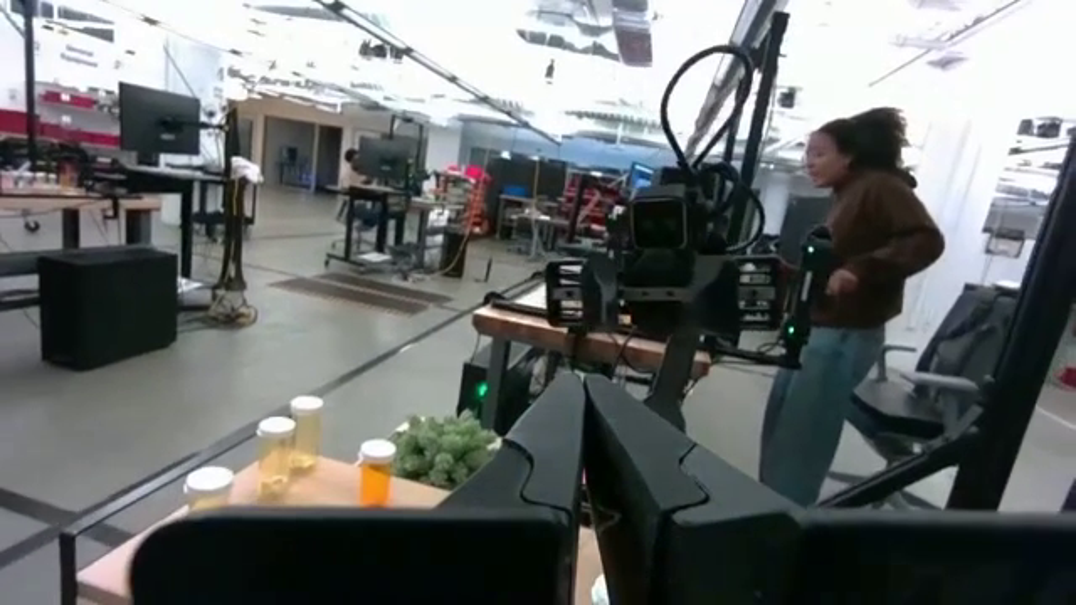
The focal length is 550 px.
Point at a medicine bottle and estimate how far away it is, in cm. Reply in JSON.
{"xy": [308, 404], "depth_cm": 47.1}
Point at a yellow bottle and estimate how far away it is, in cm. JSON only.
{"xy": [274, 427], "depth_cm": 41.9}
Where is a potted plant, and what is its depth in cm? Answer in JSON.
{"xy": [446, 446], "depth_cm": 60.0}
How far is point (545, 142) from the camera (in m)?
5.351
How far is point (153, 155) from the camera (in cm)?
353.8
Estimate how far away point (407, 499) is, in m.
0.458
